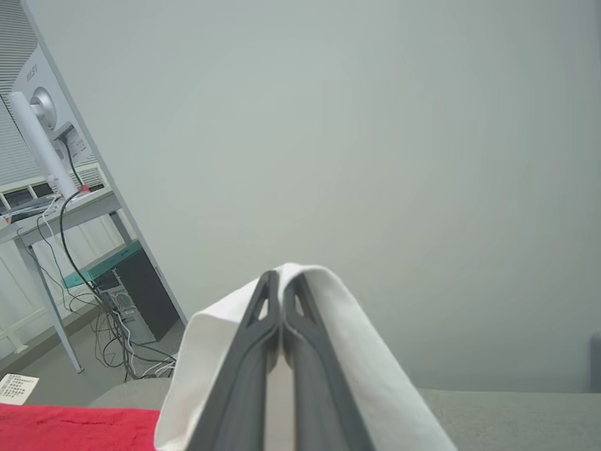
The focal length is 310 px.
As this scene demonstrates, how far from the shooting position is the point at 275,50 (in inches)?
18.65

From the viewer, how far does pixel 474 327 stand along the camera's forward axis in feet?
1.869

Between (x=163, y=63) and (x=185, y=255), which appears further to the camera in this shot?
(x=185, y=255)

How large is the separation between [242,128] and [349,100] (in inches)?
7.46

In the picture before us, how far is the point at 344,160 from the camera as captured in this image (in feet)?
1.710

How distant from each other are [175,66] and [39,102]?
1.724 feet

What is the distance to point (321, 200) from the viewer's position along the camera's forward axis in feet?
1.847

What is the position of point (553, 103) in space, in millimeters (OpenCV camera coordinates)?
(326, -157, 413)

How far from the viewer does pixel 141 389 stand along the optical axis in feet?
1.823

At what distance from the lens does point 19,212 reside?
910mm

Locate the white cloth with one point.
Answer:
(353, 351)

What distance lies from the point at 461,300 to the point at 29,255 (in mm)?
1368

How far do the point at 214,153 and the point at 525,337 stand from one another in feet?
2.102

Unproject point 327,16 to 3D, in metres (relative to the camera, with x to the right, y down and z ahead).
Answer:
(0.038, -0.296, 0.437)

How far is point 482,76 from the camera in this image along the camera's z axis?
42.2 centimetres

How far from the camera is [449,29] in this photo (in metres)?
0.408

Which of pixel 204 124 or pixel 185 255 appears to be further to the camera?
pixel 185 255
